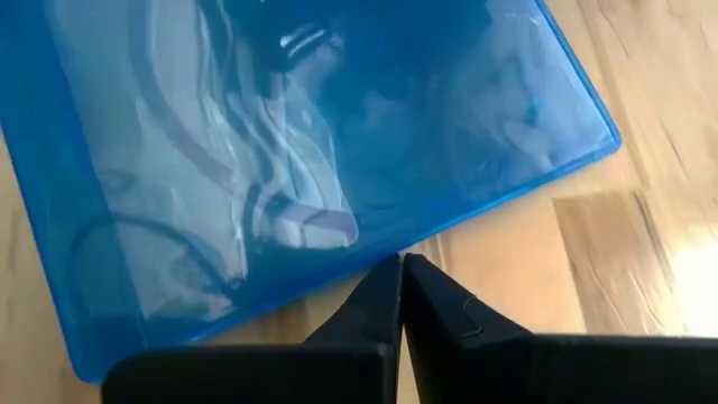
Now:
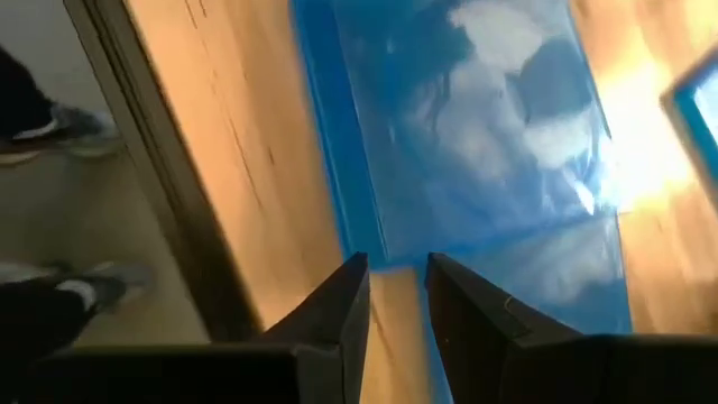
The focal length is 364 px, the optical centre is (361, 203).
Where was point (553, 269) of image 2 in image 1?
out of view
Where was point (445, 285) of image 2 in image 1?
on the gripper
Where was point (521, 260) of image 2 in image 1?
out of view
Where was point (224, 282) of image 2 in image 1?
out of view
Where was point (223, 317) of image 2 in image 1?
out of view
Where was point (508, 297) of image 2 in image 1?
on the gripper
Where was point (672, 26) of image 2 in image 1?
out of view
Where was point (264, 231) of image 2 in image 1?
out of view
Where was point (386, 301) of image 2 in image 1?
out of view
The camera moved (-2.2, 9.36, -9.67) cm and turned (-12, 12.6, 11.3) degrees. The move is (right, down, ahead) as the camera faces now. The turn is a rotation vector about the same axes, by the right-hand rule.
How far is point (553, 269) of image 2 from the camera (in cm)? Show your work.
In image 1: out of view, so can't triangulate
Depth by eye ≈ 19.7 cm
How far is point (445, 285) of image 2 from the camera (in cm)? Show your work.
In image 1: it moves with the camera, so can't triangulate
Depth by eye ≈ 8.3 cm
